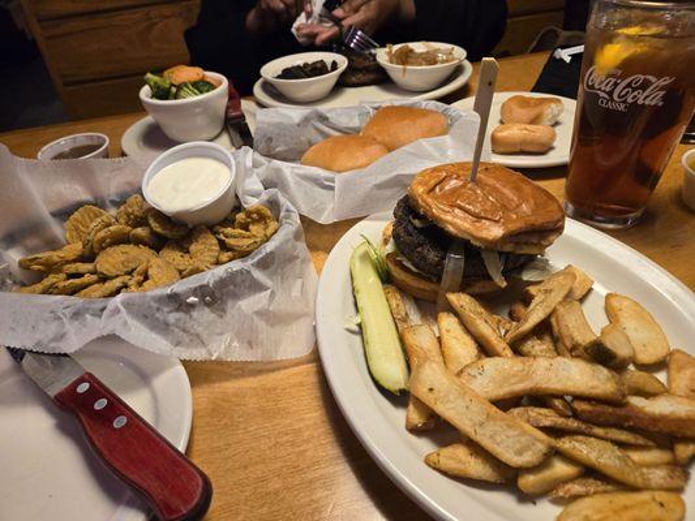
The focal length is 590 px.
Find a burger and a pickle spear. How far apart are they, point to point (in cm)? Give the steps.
Burger: at (473, 222), depth ≈ 36.9 cm
Pickle spear: at (377, 323), depth ≈ 35.4 cm
Offset in the image plane ≈ 8.7 cm
Depth offset = 36.9 - 35.4 = 1.5 cm
Straight-line distance = √(offset in the image plane² + depth offset²) = √(8.7² + 1.5²) = 8.8 cm
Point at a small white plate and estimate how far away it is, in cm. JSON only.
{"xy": [365, 91], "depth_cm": 69.3}
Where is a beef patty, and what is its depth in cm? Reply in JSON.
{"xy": [437, 245], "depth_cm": 38.8}
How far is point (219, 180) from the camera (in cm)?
44.8
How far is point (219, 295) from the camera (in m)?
0.37
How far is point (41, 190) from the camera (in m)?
0.45
